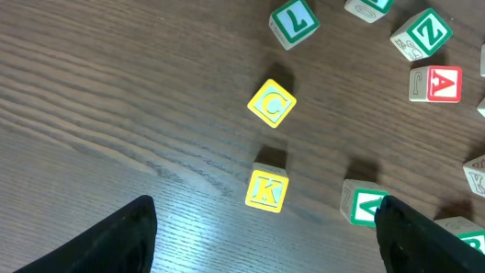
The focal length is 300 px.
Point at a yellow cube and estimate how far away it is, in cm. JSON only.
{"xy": [273, 102], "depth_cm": 24.1}
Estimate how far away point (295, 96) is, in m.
0.273
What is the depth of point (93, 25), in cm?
26.5
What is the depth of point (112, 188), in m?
0.267
